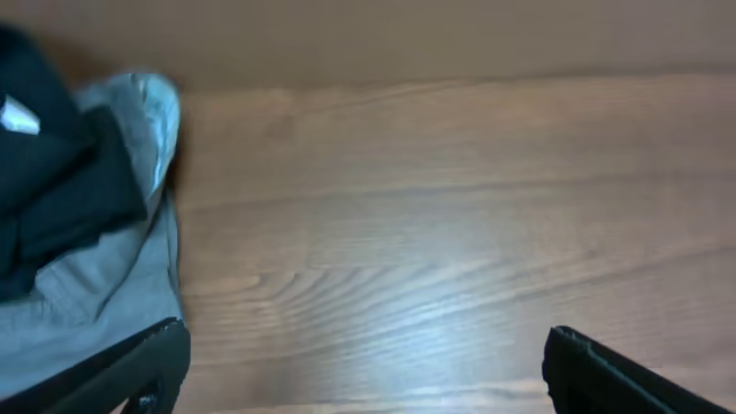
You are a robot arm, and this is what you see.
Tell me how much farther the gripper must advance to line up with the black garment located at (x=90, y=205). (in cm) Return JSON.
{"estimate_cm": 20}

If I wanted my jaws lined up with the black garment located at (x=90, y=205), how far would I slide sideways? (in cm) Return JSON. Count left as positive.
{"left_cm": 23}

